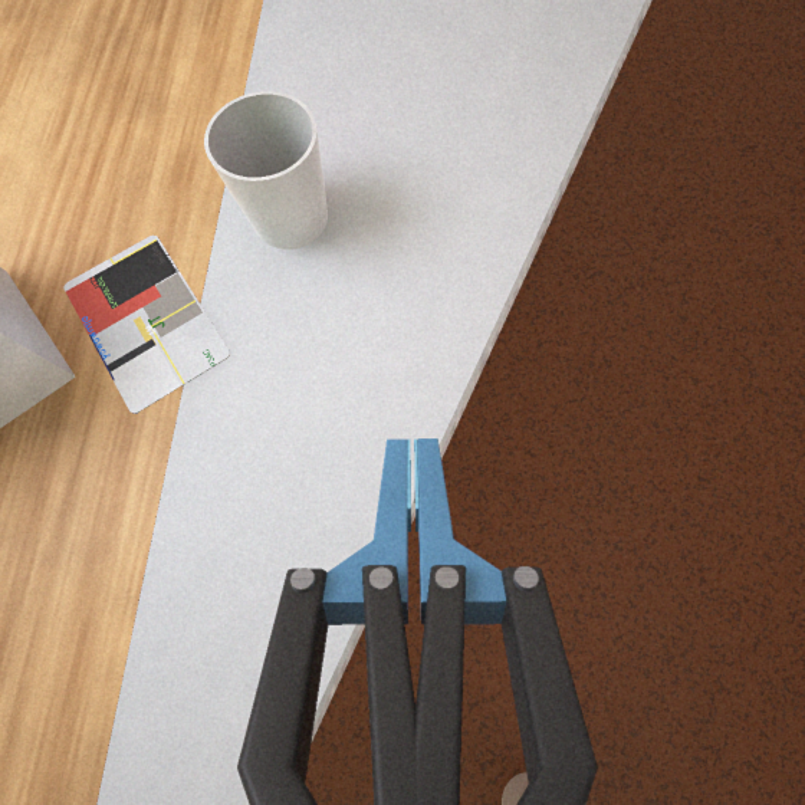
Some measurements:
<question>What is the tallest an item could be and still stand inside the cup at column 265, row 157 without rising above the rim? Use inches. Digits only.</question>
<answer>2</answer>
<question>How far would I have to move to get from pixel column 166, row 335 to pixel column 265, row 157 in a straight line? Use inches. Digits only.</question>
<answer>4</answer>
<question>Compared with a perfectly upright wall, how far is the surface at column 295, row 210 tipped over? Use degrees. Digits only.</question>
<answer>5</answer>
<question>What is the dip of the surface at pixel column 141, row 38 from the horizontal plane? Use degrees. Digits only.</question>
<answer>0</answer>
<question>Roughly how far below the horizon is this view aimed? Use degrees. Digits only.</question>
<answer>71</answer>
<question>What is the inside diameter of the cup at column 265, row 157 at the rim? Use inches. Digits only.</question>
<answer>2</answer>
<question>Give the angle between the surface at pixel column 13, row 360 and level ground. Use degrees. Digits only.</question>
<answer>90</answer>
